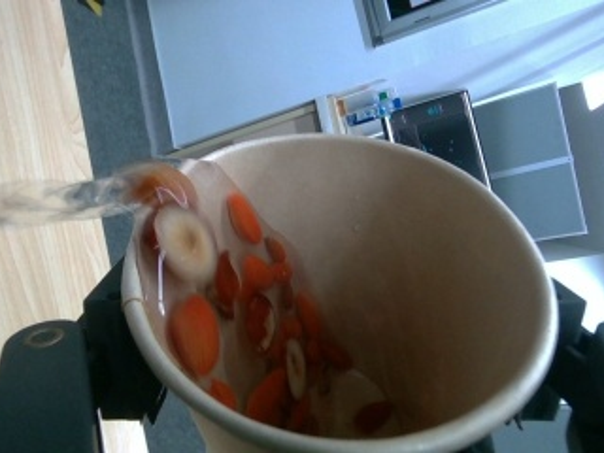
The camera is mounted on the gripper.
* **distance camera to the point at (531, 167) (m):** 1.95
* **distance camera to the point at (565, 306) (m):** 0.07
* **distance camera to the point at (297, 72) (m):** 1.45
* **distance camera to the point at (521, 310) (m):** 0.08
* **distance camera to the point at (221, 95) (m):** 1.55
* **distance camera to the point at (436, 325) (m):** 0.10
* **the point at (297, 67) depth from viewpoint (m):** 1.45
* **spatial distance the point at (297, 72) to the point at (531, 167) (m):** 1.22
